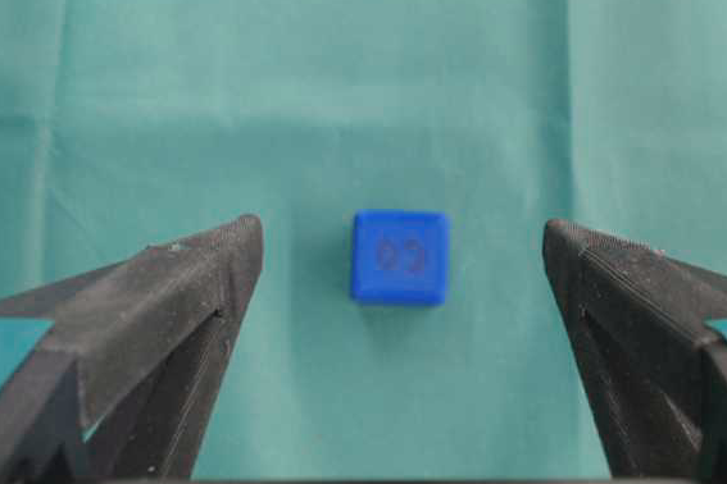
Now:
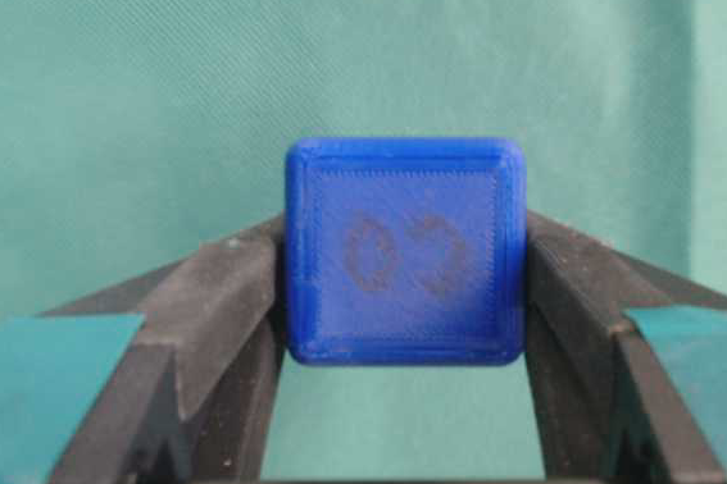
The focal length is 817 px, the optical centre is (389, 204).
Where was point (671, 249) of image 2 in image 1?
hidden
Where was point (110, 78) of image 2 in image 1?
[243, 200]
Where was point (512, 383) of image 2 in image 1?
[470, 379]
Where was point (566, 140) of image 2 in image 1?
[499, 238]
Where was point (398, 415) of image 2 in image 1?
[403, 398]
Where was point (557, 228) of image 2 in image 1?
moved
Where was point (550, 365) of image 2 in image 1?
on the gripper
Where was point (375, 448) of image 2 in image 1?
[389, 418]
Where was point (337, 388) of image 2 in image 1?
[367, 381]
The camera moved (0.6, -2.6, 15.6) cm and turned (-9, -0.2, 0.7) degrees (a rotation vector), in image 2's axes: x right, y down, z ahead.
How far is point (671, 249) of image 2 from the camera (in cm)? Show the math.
Same point in image 1: hidden, so can't triangulate
Depth ~ 20.9 cm
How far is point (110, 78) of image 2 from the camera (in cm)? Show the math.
Same point in image 1: (243, 200)
Lens distortion: small
Without the rotation = (243, 200) rotated by (9, 0.2, -0.7) degrees = (243, 72)
Disparity in x = 243 - 110 = 133 px
Pixels from centre = 243 - 389 = -146 px
Depth = (focal length * move right - pixels from centre * move ahead) / disparity = (817 * 0.6 - (-146) * 15.6) / 133 = (490.2 - (-2277.6)) / 133 = 2767.8 / 133 = 20.8 cm
